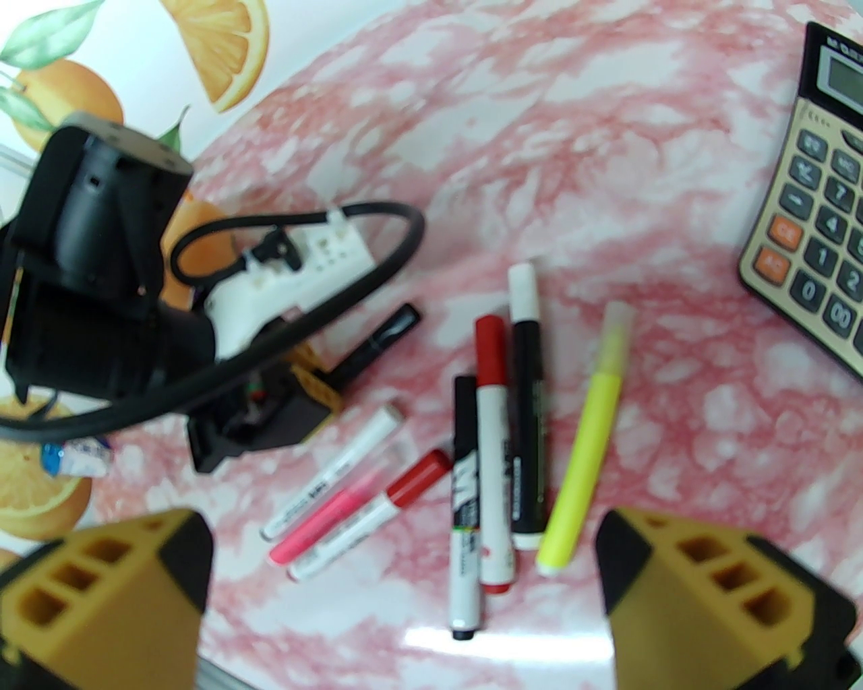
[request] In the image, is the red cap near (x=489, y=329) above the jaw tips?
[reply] yes
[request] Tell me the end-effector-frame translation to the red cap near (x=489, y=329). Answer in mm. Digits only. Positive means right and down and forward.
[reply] (41, 23, 147)
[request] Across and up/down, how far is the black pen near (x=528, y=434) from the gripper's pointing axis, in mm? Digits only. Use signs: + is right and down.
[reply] (56, 53)
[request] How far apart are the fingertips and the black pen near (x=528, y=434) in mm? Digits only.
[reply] 125
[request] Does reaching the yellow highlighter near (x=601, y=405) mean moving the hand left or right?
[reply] right
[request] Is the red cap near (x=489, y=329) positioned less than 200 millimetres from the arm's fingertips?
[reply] yes
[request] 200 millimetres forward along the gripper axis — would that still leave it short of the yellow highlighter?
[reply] no
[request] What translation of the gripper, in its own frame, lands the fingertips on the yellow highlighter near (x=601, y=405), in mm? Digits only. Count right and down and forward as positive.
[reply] (86, 33, 92)
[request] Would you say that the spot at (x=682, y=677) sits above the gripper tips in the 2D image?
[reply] no
